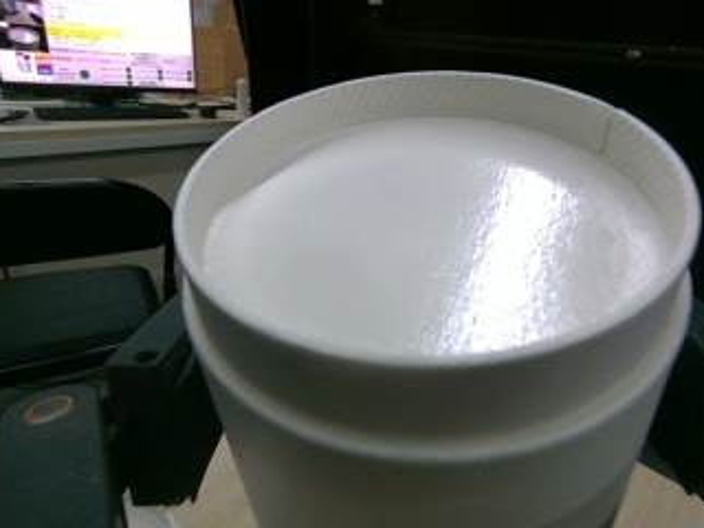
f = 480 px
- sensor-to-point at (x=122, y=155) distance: 1439 millimetres
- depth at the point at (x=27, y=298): 1105 millimetres
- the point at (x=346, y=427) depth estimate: 54 millimetres
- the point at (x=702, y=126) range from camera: 895 millimetres
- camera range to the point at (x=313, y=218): 83 millimetres
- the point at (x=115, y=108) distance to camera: 1597 millimetres
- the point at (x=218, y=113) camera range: 1764 millimetres
